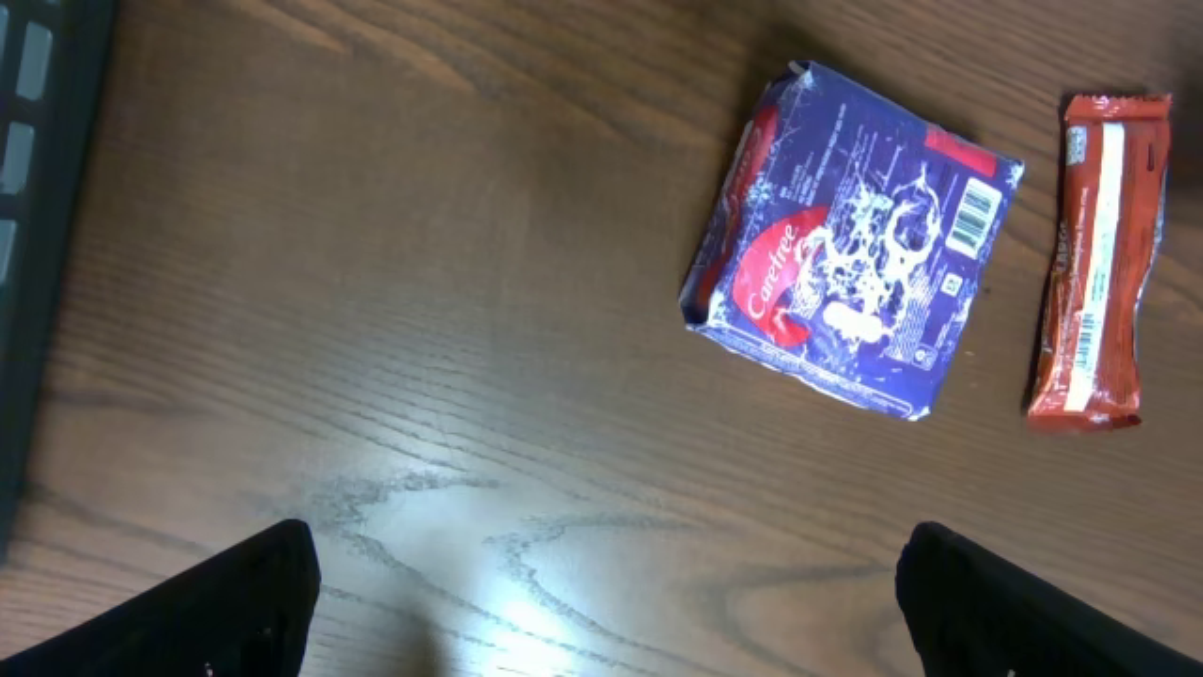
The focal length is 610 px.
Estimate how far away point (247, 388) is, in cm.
29.3
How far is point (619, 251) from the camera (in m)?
0.309
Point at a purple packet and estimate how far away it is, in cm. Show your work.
Location: (833, 279)
Endpoints: (795, 377), (902, 110)
Apparent size = sqrt((902 - 795)**2 + (377 - 110)**2) = 288 px
Actual size ~ 12.5 cm
Depth = focal length * actual size / apparent size = 610 * 12.5 / 288 = 26.5 cm
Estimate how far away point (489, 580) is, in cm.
31.8
